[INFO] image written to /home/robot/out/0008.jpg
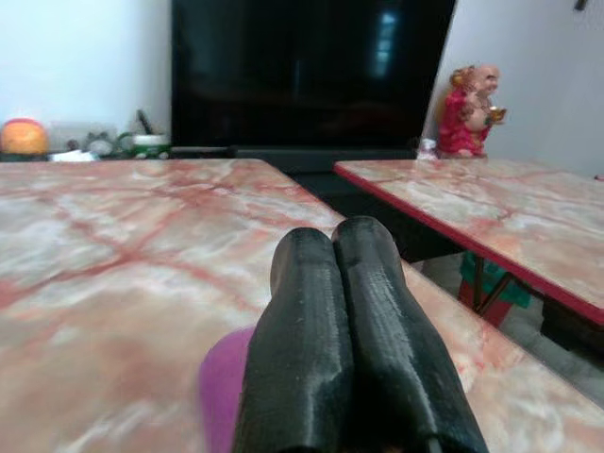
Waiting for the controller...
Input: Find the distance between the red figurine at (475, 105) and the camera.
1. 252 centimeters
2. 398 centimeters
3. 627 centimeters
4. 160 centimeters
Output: 4
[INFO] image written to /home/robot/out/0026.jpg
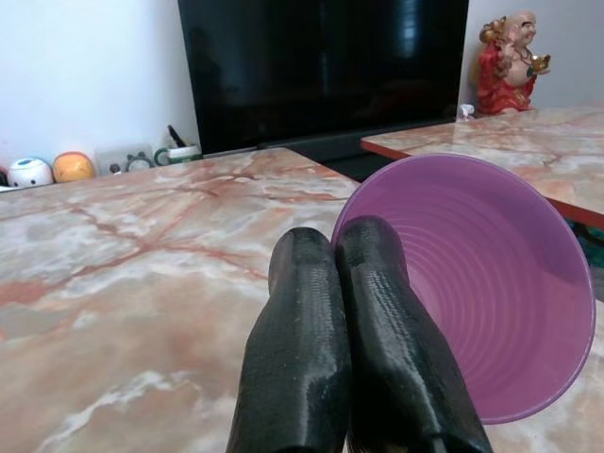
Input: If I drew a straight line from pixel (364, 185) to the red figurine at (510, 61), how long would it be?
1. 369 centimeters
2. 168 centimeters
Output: 2
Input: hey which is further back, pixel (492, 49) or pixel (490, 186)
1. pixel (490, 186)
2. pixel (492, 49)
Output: 2
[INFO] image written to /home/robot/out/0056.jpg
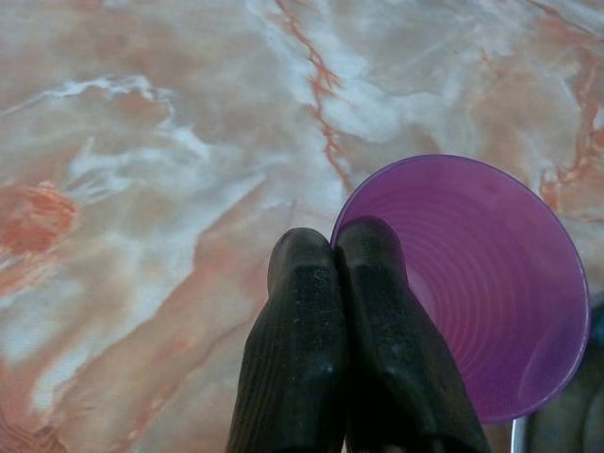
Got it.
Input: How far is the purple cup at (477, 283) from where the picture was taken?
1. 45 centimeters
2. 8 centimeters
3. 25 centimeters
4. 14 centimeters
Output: 4
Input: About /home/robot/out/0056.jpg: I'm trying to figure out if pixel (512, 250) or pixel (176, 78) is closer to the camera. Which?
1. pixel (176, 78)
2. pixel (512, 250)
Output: 2
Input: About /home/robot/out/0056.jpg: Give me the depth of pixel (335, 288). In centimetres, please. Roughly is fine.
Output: 7 centimeters.
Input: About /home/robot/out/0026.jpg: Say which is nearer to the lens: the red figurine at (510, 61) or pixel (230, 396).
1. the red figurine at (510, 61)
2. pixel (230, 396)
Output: 2
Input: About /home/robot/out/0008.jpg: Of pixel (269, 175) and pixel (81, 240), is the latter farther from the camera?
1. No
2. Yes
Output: 1
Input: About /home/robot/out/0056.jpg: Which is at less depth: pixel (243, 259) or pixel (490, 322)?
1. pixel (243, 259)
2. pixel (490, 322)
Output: 2
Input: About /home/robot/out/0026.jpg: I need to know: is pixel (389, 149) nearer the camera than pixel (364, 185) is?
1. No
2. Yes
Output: 1
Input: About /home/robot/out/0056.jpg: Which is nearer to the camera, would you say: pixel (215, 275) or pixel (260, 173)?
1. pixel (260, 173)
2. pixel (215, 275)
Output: 2
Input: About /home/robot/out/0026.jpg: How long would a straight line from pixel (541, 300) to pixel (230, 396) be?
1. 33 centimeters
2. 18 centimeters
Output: 2
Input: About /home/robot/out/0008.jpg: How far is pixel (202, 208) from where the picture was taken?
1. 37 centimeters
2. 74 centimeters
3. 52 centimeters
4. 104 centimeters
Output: 3
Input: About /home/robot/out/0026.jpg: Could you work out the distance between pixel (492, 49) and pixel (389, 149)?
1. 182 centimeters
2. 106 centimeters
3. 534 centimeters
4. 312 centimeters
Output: 2
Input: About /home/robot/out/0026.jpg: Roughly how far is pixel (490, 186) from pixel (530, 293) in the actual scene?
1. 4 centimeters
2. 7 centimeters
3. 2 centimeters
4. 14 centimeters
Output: 1
